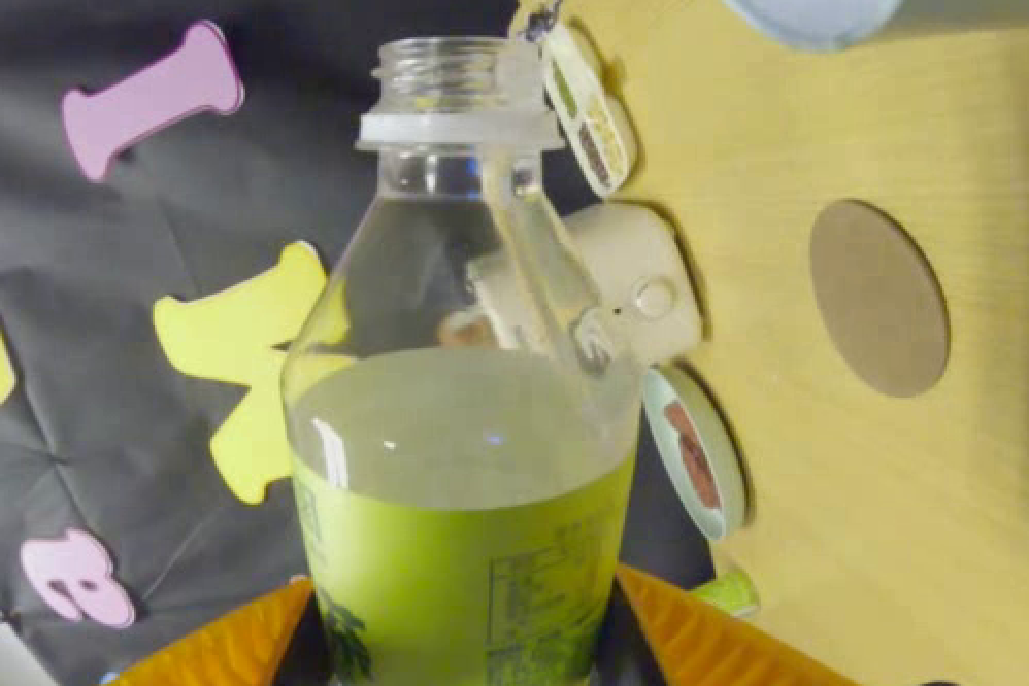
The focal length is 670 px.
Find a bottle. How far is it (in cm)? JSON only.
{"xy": [462, 382], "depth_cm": 8.7}
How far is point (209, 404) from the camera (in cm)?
85.3
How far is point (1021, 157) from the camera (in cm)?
14.5
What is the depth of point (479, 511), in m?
0.084
